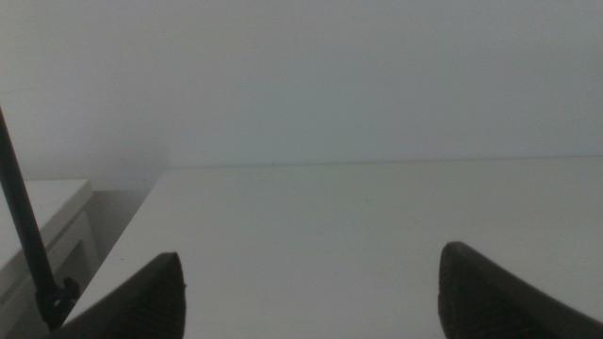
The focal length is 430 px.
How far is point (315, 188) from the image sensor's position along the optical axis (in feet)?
1.938

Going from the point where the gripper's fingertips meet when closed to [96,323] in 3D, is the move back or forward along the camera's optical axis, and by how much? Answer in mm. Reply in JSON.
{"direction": "back", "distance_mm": 38}

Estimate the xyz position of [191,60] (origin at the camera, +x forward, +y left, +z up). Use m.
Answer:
(0.593, 0.151, 0.151)

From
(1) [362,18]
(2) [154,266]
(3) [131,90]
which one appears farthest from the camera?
(3) [131,90]

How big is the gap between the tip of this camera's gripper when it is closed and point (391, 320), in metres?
0.272

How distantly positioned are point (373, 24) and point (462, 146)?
226 millimetres

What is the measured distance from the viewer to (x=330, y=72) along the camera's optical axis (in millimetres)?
596

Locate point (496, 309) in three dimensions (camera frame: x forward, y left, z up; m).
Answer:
(0.090, -0.041, -0.029)

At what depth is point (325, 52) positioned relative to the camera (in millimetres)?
585

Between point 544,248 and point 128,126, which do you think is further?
point 128,126

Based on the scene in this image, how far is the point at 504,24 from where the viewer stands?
566mm

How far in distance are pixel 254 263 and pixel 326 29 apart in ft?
1.060

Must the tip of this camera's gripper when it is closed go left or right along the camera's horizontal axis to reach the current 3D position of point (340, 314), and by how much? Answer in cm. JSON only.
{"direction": "right", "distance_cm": 3.0}

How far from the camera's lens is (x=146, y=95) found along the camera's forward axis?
0.616 metres

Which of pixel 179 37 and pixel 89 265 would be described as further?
pixel 89 265

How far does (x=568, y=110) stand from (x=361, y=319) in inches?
18.36

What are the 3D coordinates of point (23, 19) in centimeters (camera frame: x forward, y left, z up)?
(57.3, 37.3, 20.2)

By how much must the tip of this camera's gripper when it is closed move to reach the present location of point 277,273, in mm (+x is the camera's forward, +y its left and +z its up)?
(307, 27, -73)

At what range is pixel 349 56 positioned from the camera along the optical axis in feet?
1.924

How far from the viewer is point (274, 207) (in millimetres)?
547

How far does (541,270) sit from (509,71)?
11.81 inches

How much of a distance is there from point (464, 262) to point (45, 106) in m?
0.674

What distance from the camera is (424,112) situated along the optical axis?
0.619 m

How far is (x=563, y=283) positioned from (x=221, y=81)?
0.471 metres

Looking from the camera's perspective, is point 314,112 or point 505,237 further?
point 314,112

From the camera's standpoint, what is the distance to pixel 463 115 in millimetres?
620

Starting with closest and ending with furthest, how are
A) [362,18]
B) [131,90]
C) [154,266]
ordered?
[154,266] < [362,18] < [131,90]
